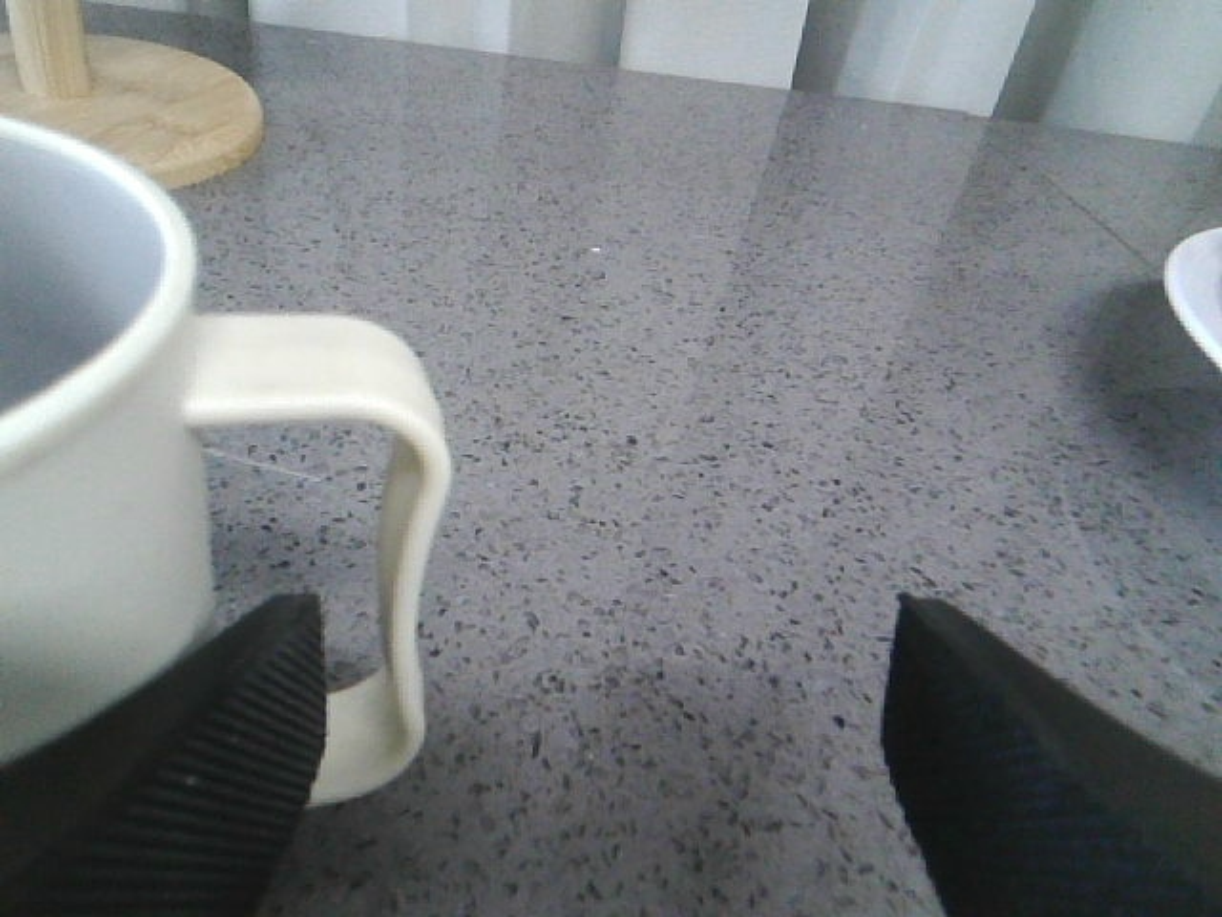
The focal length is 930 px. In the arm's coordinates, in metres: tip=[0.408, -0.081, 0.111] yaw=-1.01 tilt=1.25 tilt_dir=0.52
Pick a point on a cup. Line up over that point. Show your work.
Cup: pixel (117, 373)
Going straight down, the gripper lands at: (594, 875)
Offset right in the image ~ -0.045 m
Offset up in the image ~ -0.010 m (as if seen from straight overhead; perspective puts the point's pixel above the landing spot)
Image right, in the arm's axes = (cos(yaw), sin(yaw)) = (cos(-1.01), sin(-1.01)) = (0.532, -0.847)
Image up, in the arm's axes = (-sin(yaw), cos(yaw)) = (0.847, 0.532)
Move = offset right * image right + offset up * image up = -0.045 * (0.532, -0.847) + (-0.010) * (0.847, 0.532) = (-0.032, 0.033) m
New position = tip + move = (0.408, -0.081) + (-0.032, 0.033) = (0.376, -0.048) m
Distance to move = sqrt((-0.032)**2 + 0.033**2) = 0.046 m
Lined up to begin with (within 0.02 m)? 0.046 >= 0.02, so no
